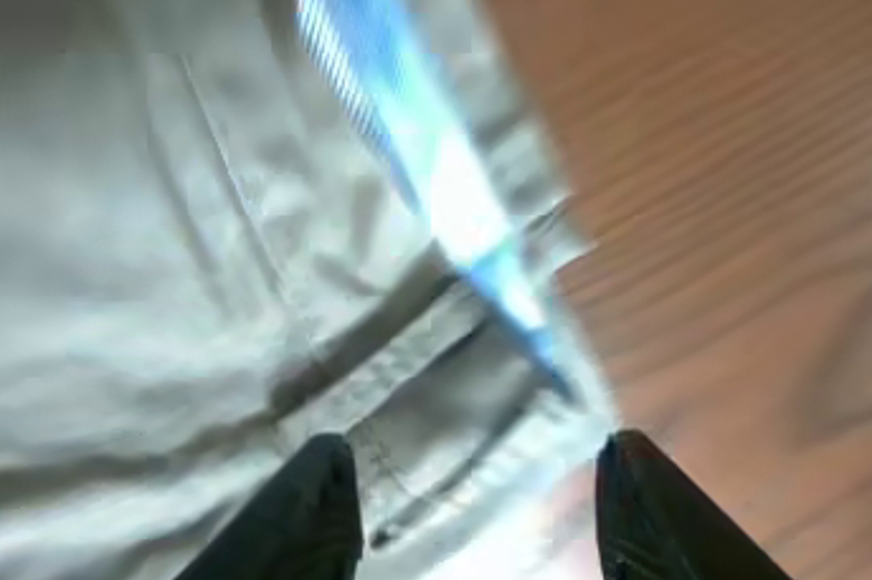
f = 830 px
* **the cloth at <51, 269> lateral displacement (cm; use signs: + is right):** -8.8
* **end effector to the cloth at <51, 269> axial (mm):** 75
